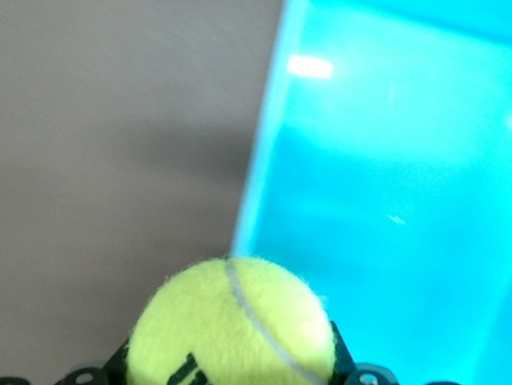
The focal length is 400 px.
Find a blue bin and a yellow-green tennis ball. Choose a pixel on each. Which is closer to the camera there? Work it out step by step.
Blue bin: at (422, 181), depth ~ 31.2 cm
Yellow-green tennis ball: at (229, 361), depth ~ 11.0 cm
Depths: 11.0 < 31.2
Closer: yellow-green tennis ball
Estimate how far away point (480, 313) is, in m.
0.340
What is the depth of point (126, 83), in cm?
28.9
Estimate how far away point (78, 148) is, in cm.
29.8
